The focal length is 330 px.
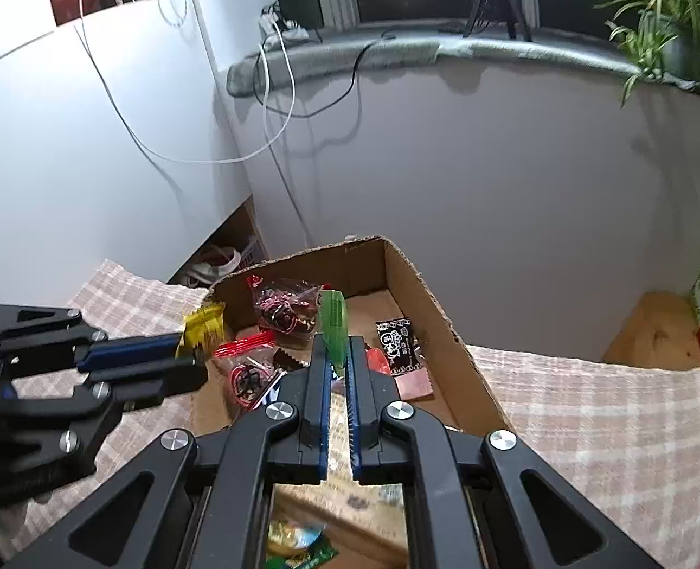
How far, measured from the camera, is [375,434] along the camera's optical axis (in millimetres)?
77

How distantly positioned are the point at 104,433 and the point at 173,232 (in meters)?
0.578

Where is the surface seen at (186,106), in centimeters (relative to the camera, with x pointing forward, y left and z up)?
(52.8, 31.8, 34.3)

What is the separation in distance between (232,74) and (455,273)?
24.97 inches

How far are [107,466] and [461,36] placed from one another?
0.750 metres

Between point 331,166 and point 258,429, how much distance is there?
0.633 meters

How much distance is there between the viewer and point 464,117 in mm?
476

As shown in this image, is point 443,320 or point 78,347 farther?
point 443,320

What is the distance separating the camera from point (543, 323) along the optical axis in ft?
2.329

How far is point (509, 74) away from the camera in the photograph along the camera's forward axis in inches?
15.50

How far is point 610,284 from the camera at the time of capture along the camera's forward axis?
56.2 centimetres

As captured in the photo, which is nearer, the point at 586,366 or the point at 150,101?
the point at 586,366

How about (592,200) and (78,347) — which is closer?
(78,347)

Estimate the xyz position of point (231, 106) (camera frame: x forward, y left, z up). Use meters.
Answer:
(0.614, 0.254, 0.382)

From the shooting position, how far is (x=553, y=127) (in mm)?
420

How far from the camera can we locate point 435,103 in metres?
0.477

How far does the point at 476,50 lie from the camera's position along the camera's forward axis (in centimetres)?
38.3
